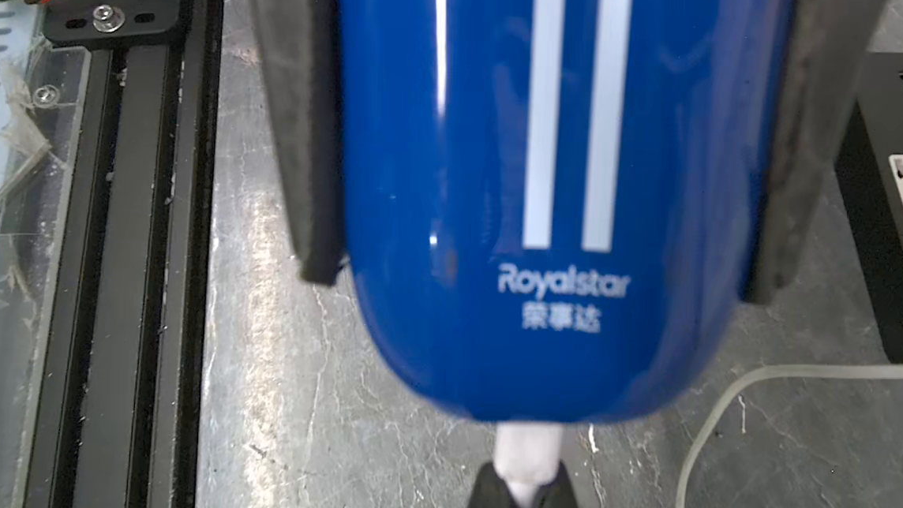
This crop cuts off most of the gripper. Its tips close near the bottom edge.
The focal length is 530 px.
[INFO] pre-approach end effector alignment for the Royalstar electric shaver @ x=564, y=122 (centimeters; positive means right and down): [+0.4, -6.9]
